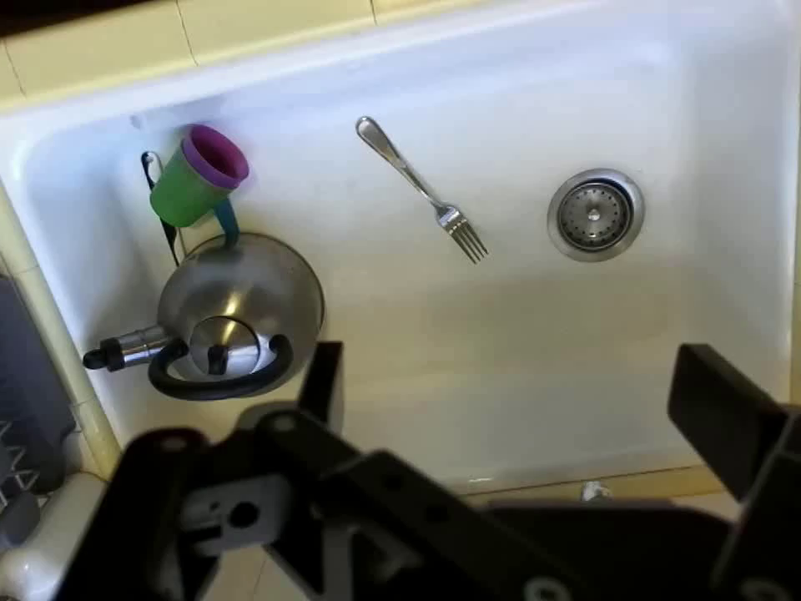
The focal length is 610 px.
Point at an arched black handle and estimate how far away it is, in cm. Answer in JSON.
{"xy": [192, 391], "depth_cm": 57.5}
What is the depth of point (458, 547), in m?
0.077
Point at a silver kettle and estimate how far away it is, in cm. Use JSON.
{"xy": [240, 307], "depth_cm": 65.8}
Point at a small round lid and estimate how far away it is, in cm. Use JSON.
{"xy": [225, 347], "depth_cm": 64.4}
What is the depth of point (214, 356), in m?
0.641
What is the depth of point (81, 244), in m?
0.668
